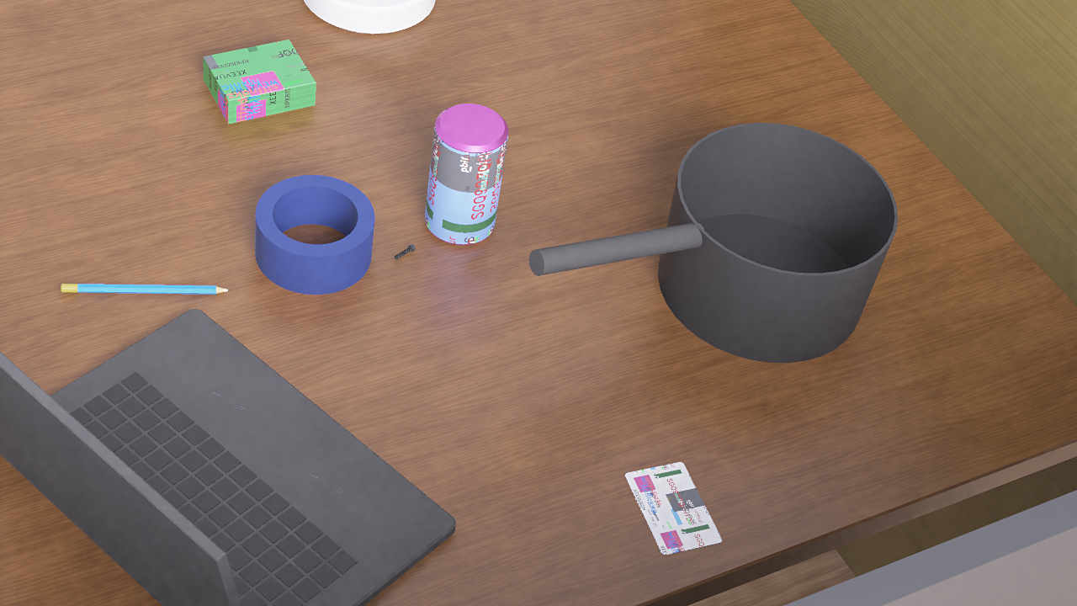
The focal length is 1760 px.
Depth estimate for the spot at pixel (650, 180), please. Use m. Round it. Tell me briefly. I'd estimate 1.7m.
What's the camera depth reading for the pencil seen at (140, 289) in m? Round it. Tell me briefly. About 1.5m.
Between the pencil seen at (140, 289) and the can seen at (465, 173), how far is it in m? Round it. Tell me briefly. About 0.3m.
